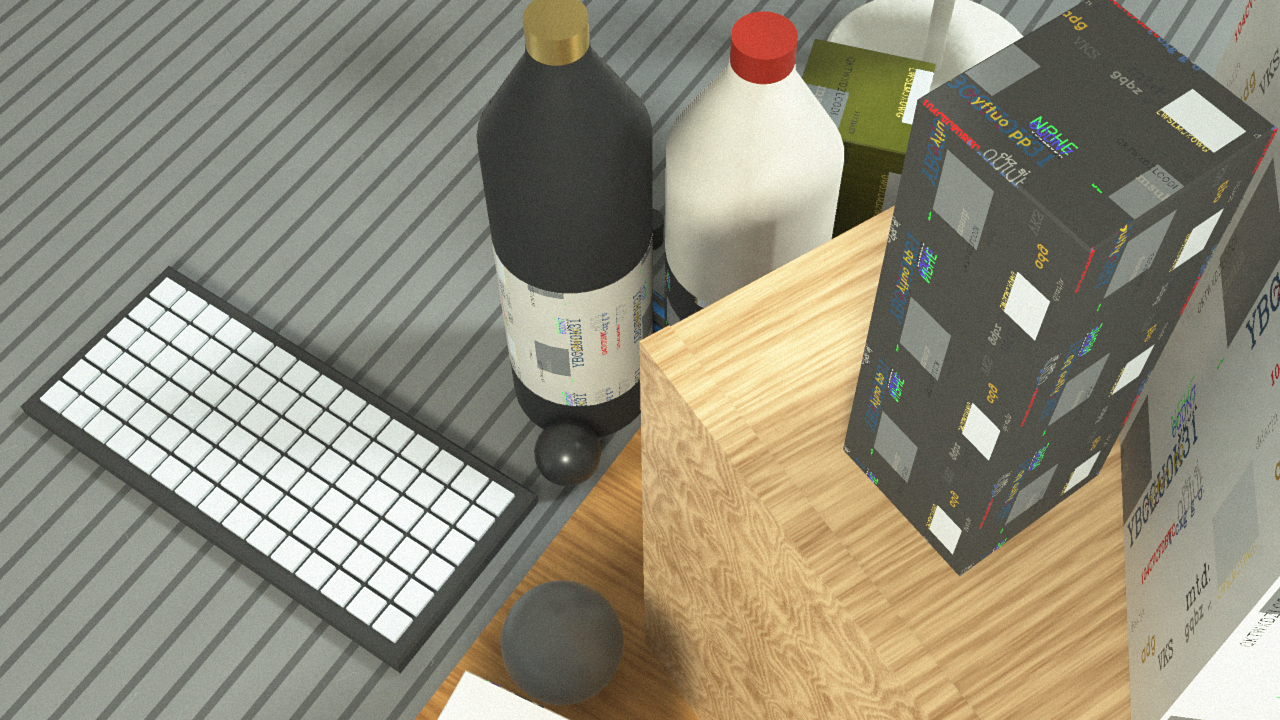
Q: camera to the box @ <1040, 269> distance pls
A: 0.392 metres
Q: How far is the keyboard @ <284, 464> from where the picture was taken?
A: 0.892 metres
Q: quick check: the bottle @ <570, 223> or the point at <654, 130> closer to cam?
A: The bottle @ <570, 223>
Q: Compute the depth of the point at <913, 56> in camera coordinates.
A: 1.071 metres
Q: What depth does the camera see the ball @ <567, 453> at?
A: 0.871 metres
